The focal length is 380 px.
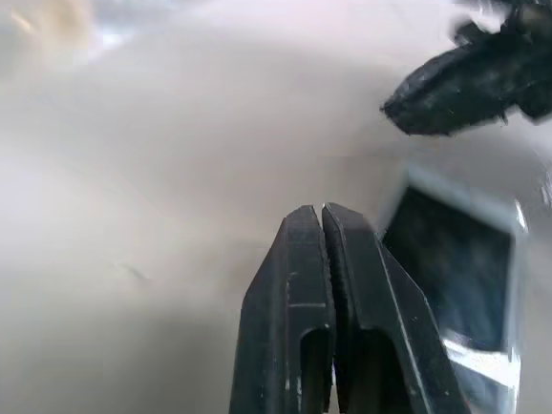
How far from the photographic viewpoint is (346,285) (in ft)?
0.211

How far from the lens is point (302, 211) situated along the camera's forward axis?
0.087 metres

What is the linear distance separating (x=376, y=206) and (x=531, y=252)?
0.261 ft

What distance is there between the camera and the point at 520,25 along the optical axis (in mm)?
152

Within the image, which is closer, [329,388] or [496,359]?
[329,388]

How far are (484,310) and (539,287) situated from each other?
38mm

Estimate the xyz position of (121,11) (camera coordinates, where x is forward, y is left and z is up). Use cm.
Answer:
(27.9, 11.4, 14.5)

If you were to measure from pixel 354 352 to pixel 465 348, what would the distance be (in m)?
0.089

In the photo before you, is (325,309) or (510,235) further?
(510,235)

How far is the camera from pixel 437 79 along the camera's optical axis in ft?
0.557

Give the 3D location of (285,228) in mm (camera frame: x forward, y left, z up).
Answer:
(77, -2, -4)

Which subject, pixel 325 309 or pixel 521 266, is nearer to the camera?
pixel 325 309

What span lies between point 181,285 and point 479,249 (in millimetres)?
133

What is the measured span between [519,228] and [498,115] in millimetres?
59

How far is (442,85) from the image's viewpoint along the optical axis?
169 mm

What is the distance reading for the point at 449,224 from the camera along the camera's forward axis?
0.568 ft

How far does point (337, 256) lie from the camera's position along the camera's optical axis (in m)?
0.070

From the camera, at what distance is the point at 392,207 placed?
0.171 metres

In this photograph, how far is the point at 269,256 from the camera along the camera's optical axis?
0.235ft

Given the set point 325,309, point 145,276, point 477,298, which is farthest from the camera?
point 477,298

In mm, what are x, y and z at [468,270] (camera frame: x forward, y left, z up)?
(156, -81, -27)

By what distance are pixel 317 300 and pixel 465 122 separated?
150mm

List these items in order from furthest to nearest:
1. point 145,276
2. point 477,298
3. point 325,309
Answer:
point 477,298
point 145,276
point 325,309
